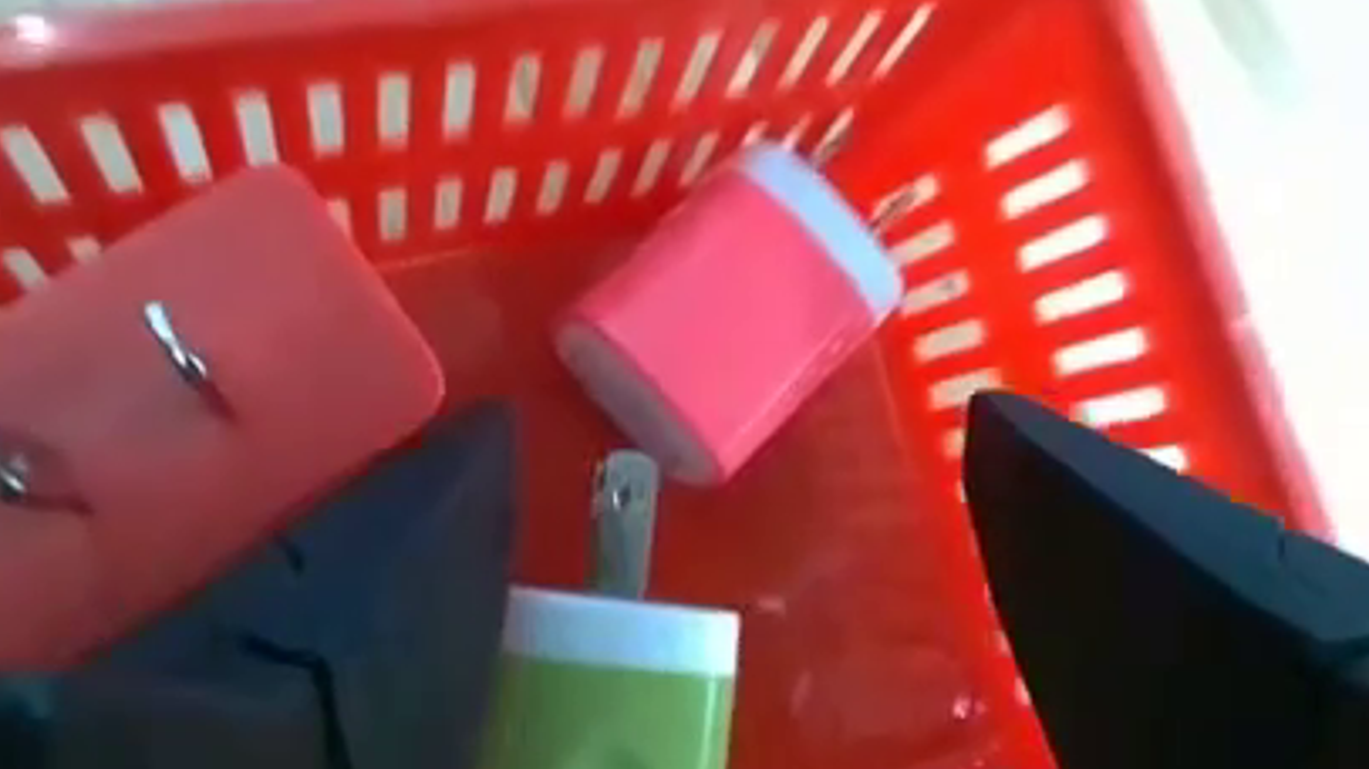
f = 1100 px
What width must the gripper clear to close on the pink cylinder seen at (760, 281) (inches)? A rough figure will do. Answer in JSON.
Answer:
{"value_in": 1}
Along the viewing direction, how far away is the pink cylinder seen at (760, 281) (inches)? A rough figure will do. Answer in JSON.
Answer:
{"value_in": 5}
